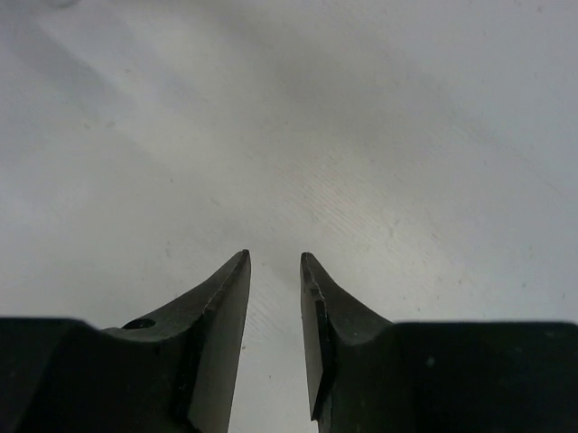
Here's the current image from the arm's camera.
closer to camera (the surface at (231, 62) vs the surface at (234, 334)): The surface at (234, 334).
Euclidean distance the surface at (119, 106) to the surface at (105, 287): 5.7 inches.
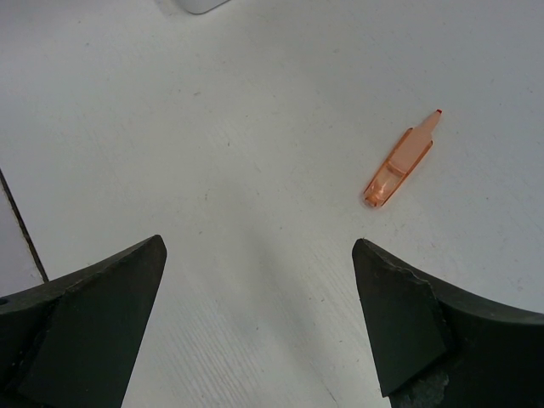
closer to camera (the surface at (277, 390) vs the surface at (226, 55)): The surface at (277, 390).
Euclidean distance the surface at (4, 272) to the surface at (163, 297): 5.9 inches.
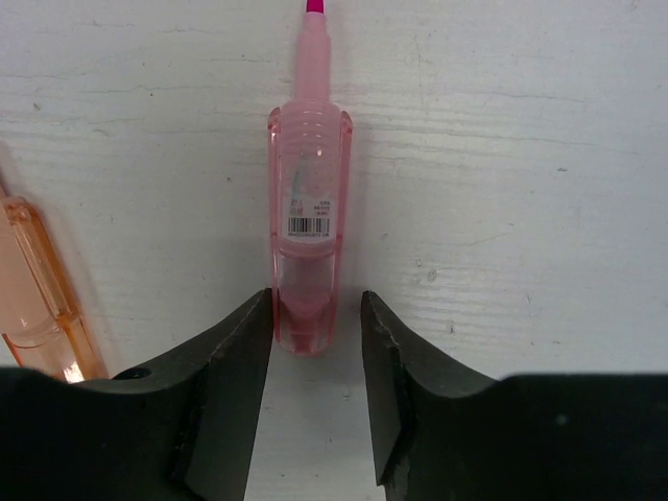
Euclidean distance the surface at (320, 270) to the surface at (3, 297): 4.2 inches.
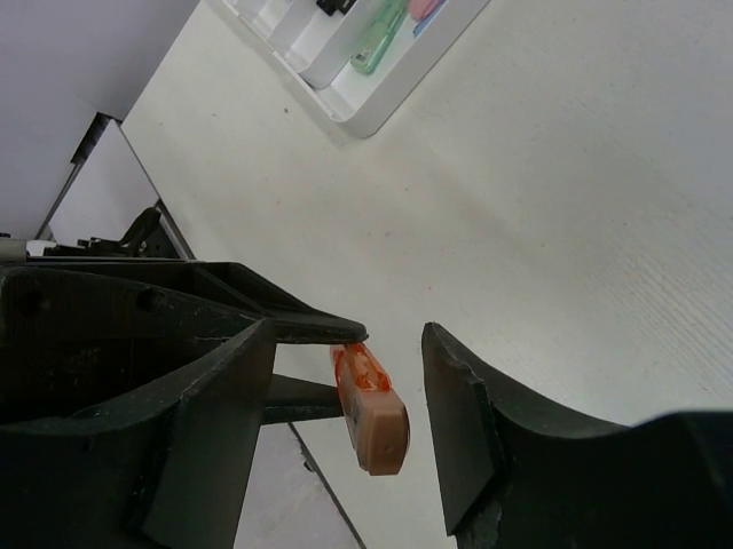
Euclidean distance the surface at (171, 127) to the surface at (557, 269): 20.7 inches.
